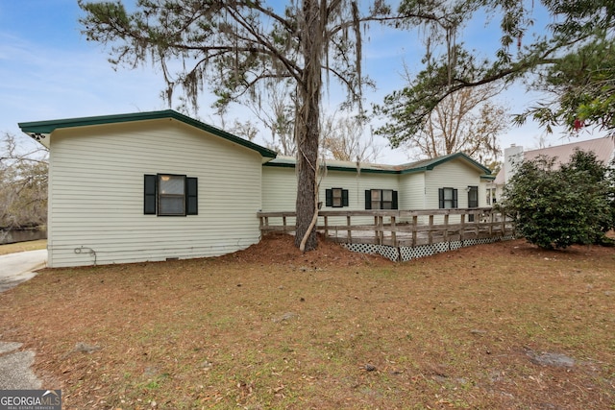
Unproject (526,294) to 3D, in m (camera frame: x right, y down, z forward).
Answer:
(3.43, 1.40, 4.30)

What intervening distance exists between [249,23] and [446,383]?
7.70 meters

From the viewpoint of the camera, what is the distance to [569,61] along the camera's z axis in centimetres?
508

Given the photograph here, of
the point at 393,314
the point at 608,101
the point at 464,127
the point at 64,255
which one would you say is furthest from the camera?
the point at 464,127

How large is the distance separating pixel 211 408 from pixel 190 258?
265 inches

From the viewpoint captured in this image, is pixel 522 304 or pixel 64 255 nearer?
pixel 522 304

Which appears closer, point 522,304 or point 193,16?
point 522,304

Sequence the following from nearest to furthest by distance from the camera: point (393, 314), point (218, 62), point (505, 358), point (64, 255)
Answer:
point (505, 358), point (393, 314), point (64, 255), point (218, 62)

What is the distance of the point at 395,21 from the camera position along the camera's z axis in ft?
23.8

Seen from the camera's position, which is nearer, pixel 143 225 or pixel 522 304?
pixel 522 304

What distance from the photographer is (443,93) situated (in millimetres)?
8188

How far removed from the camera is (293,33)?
6.76 metres

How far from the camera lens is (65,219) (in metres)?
6.73

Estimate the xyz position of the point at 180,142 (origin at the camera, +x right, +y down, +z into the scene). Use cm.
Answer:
(-371, -182, 799)

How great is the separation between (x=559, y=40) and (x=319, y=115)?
5297 millimetres

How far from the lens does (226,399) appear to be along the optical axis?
196cm

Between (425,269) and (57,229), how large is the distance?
8.85 m

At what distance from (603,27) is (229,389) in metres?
6.94

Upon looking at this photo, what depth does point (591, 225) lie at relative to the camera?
7.32m

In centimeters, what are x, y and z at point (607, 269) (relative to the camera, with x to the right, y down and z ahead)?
(626, 134, 571)

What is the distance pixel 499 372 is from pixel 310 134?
647cm

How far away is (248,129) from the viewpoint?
20.7 m

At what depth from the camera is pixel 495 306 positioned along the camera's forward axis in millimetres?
3805
